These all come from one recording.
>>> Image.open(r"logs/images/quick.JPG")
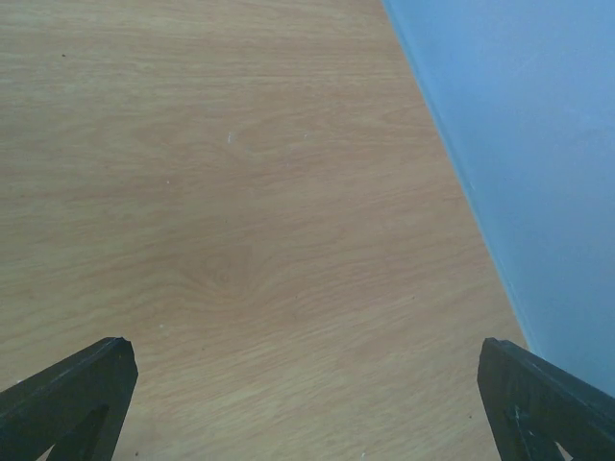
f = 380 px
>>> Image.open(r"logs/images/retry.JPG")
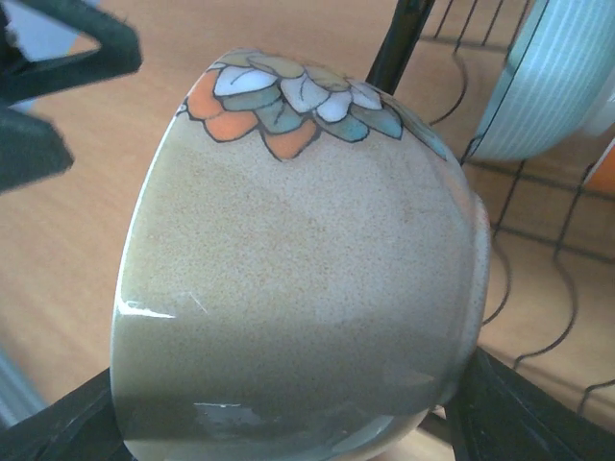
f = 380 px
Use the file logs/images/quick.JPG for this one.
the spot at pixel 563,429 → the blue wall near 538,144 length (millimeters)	350
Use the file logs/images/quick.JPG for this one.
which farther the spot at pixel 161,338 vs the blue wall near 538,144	blue wall near 538,144
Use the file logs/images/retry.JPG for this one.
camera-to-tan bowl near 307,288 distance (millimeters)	62
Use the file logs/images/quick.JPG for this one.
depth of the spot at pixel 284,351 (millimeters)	265
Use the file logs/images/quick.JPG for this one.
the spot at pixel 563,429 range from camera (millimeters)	65
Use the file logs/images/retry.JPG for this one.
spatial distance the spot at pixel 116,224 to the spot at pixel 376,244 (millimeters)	371
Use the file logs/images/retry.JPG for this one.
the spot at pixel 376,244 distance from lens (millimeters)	65
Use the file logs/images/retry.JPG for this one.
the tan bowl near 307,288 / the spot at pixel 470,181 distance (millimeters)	245
